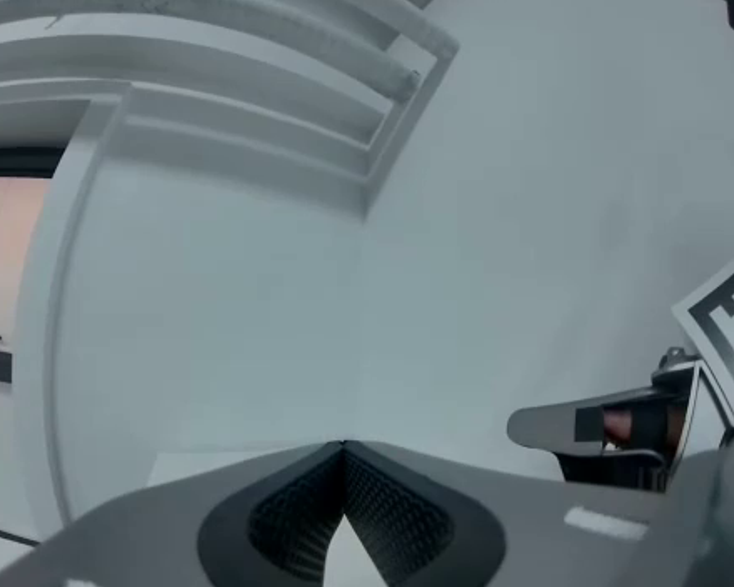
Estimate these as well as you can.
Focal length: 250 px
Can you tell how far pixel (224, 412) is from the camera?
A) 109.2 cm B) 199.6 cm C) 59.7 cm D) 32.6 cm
C)
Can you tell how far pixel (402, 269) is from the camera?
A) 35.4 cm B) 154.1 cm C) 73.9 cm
C)
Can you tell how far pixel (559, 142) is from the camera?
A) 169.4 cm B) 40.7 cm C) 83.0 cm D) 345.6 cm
B)
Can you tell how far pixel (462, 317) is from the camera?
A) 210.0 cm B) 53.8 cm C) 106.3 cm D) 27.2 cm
B)
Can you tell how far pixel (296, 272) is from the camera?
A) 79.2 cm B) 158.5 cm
A)
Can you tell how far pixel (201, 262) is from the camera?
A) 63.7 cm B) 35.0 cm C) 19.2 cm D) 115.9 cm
A)
